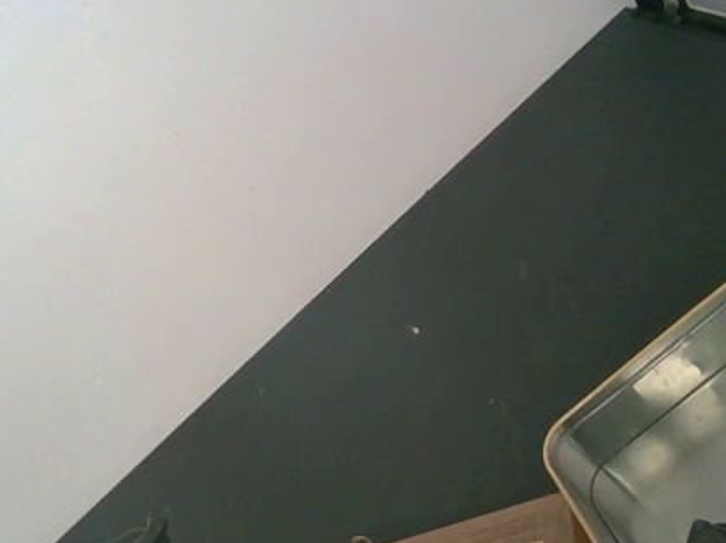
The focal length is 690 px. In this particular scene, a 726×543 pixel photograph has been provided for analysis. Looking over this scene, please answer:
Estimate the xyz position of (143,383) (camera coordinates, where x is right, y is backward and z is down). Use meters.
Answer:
(-0.222, -0.707, 0.115)

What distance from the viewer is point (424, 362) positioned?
1.662 feet

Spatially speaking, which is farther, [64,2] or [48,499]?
[48,499]

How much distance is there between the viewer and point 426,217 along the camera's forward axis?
2.057 ft

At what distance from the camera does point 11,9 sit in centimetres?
52.9

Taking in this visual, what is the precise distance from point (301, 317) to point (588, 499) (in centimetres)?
39.1

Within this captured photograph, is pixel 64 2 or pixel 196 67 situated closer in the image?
pixel 64 2

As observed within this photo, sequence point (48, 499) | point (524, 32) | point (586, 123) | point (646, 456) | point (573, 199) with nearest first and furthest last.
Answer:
point (646, 456)
point (573, 199)
point (586, 123)
point (524, 32)
point (48, 499)

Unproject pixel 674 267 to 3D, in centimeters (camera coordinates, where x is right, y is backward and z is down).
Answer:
(18.9, -40.6, -0.2)

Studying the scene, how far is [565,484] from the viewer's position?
1.006ft

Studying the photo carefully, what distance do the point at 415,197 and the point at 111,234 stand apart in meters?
0.283

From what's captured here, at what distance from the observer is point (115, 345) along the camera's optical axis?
0.678 meters

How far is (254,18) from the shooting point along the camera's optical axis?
1.881 ft

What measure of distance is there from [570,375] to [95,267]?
43.6cm

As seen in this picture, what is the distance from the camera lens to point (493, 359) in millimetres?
462

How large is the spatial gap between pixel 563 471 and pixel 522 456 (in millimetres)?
78

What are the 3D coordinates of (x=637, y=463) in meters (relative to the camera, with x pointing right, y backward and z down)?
(0.143, -0.342, 0.100)

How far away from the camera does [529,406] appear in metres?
0.416

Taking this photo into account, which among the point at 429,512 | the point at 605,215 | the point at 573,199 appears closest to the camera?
the point at 429,512

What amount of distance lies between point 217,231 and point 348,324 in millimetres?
154

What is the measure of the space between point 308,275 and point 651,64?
1.189ft

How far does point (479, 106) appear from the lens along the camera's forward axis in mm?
658

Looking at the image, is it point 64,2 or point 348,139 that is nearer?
point 64,2
